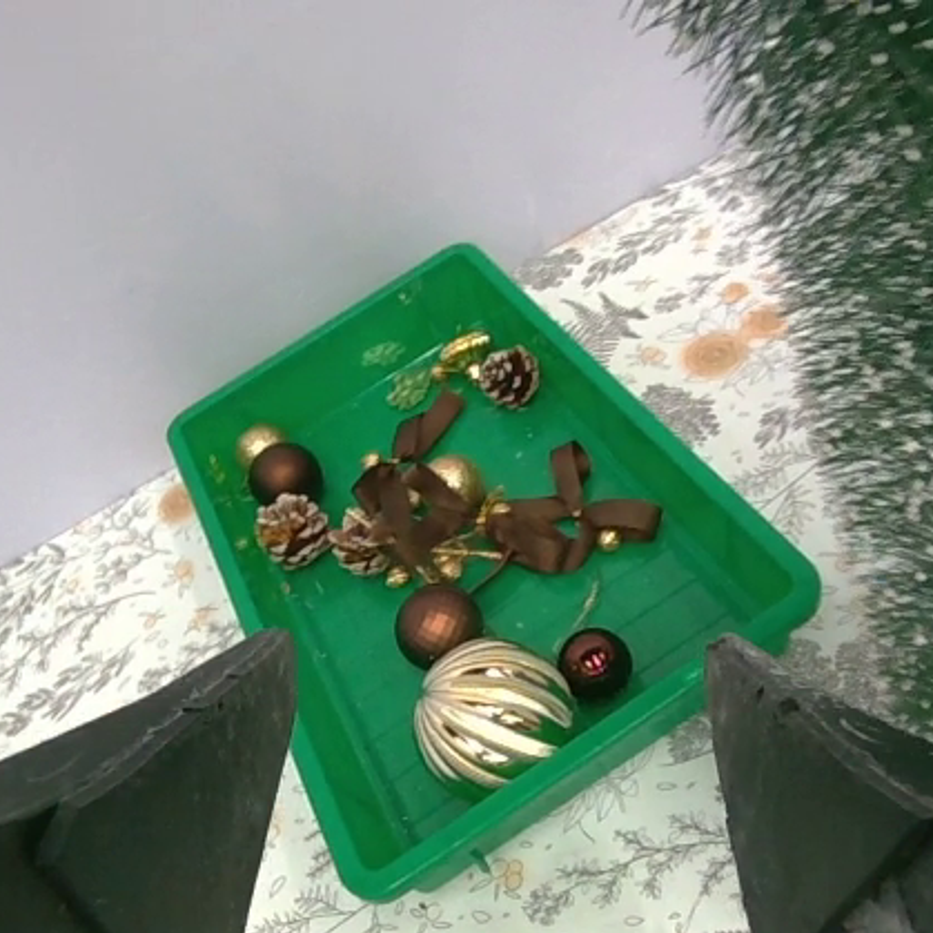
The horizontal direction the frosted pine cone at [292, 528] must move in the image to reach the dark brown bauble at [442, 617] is right.
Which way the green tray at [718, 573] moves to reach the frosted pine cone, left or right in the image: left.
